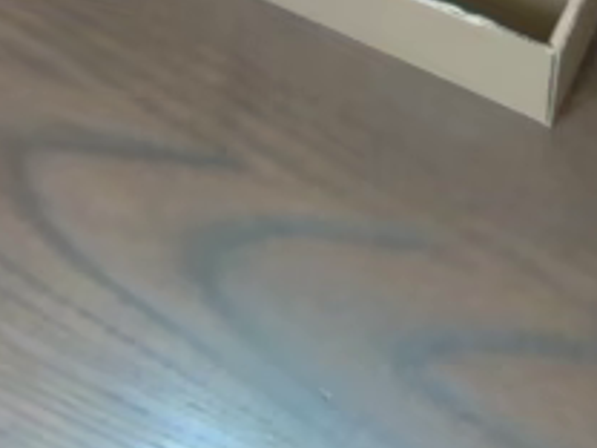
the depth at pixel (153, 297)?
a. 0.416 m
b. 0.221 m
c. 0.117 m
a
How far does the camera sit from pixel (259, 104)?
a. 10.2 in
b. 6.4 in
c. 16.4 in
c
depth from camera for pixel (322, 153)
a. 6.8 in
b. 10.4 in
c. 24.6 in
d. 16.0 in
d
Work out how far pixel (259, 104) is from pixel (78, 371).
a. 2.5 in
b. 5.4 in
b
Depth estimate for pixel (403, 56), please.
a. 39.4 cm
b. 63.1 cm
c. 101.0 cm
a
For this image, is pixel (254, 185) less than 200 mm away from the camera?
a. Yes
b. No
b
